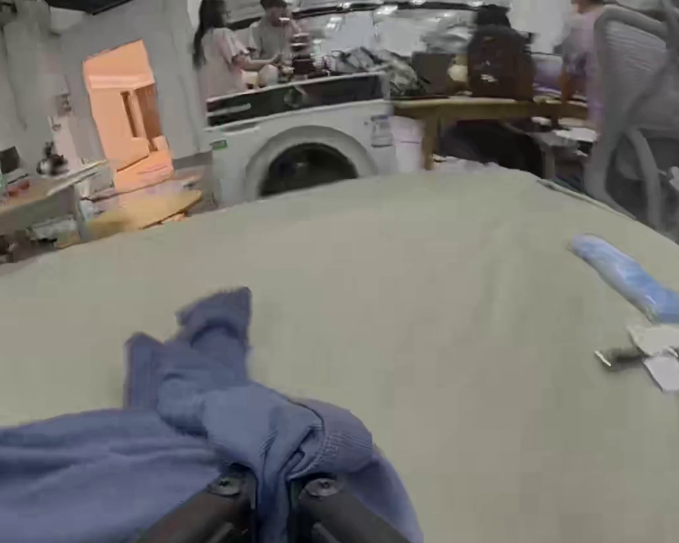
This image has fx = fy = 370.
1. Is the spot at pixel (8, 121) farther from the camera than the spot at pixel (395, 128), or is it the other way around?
the spot at pixel (8, 121)
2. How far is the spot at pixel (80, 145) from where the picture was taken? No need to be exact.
about 4919 mm
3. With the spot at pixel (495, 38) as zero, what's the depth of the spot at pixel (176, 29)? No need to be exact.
about 3549 mm
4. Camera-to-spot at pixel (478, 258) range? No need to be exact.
about 473 mm
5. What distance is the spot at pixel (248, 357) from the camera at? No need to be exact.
about 332 mm
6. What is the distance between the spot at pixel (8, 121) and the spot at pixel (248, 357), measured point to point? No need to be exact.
about 6414 mm
